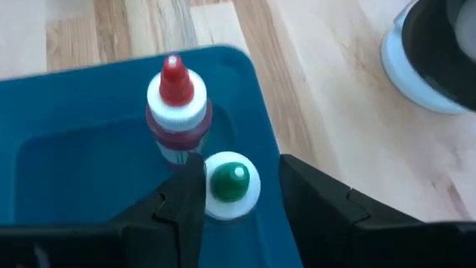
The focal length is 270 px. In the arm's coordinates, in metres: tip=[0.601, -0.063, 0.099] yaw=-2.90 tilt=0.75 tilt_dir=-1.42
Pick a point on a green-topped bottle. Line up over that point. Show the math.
Green-topped bottle: at (231, 181)
Going straight down, the gripper lands at: (243, 163)
Gap right in the picture: about -0.005 m
Gap up in the picture: about -0.007 m
Picture right, in the arm's axes = (cos(yaw), sin(yaw)) = (cos(-2.90), sin(-2.90)) = (-0.971, -0.239)
Picture up, in the arm's axes = (-sin(yaw), cos(yaw)) = (0.239, -0.971)
Move = gap right * picture right + gap up * picture up = -0.005 * (-0.971, -0.239) + (-0.007) * (0.239, -0.971) = (0.003, 0.008) m
Goal = tip + move = (0.601, -0.063) + (0.003, 0.008) = (0.604, -0.055) m
Length of the move = sqrt(0.003^2 + 0.008^2) = 0.009 m
Lined up before moving (within 0.02 m)? 0.009 < 0.02, so yes
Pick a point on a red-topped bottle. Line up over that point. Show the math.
Red-topped bottle: at (175, 107)
Going straight down, the gripper lands at: (243, 163)
Gap right in the picture: about -0.029 m
Gap up in the picture: about 0.026 m
Picture right, in the arm's axes = (cos(yaw), sin(yaw)) = (cos(-2.90), sin(-2.90)) = (-0.971, -0.239)
Picture up, in the arm's axes = (-sin(yaw), cos(yaw)) = (0.239, -0.971)
Move = gap right * picture right + gap up * picture up = -0.029 * (-0.971, -0.239) + 0.026 * (0.239, -0.971) = (0.034, -0.018) m
Goal = tip + move = (0.601, -0.063) + (0.034, -0.018) = (0.635, -0.081) m
Length of the move = sqrt(0.034^2 + (-0.018)^2) = 0.038 m
Lined up before moving (within 0.02 m)? 0.038 >= 0.02, so no
